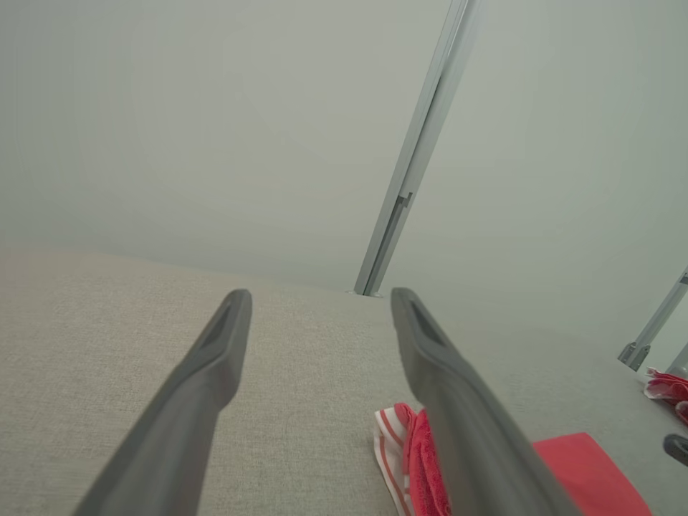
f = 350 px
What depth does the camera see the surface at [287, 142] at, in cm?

About 68.8 cm.

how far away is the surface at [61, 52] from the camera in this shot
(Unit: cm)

About 53.6 cm.

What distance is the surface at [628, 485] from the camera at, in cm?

About 25.7 cm.

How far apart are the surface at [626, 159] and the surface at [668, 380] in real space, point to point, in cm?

About 62.5 cm.

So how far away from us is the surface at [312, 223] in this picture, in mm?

About 759 mm.

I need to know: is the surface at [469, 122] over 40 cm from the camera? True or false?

True.

